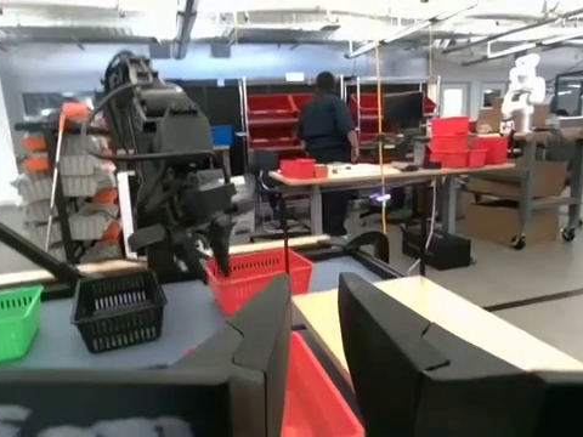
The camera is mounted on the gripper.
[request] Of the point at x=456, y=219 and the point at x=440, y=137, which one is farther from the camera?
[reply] The point at x=456, y=219
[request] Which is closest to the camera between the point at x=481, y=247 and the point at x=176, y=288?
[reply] The point at x=176, y=288
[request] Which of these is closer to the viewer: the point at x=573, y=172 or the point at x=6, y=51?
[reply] The point at x=573, y=172
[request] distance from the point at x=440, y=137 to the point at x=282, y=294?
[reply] 298 centimeters
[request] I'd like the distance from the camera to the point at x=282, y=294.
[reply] 9 centimeters
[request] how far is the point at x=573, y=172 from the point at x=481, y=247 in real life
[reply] 101 centimeters
